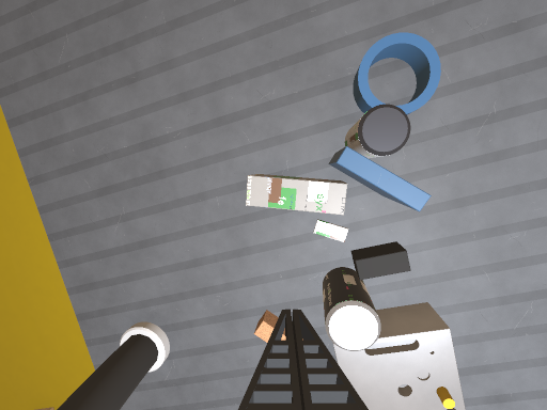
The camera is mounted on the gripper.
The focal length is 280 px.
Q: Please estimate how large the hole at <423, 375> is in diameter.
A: 1.7 centimeters.
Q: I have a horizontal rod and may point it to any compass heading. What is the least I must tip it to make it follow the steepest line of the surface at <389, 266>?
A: 0 degrees.
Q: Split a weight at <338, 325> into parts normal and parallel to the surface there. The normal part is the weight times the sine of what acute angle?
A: 90 degrees.
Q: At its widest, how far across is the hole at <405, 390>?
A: 1.9 centimeters.
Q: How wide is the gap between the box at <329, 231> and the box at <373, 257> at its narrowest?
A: 1.9 centimeters.
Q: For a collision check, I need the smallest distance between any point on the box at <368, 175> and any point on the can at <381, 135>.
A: 0.8 centimeters.
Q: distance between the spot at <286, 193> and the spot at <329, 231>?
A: 11.3 centimeters.
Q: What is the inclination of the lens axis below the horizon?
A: 79 degrees.
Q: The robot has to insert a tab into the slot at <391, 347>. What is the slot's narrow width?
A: 1.7 centimeters.
